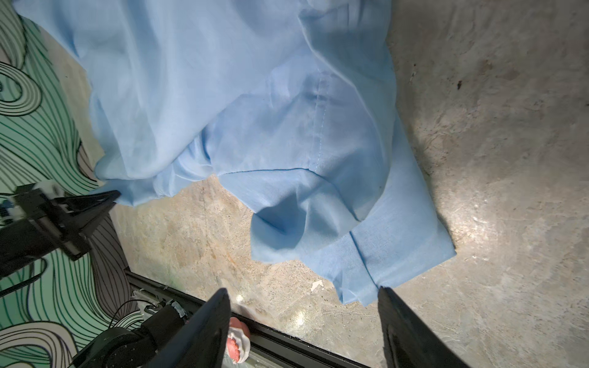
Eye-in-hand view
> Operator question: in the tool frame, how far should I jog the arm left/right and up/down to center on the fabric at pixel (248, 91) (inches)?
1.6 inches to the left and 2.9 inches up
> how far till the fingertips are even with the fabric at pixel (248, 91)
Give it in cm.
11.9 centimeters
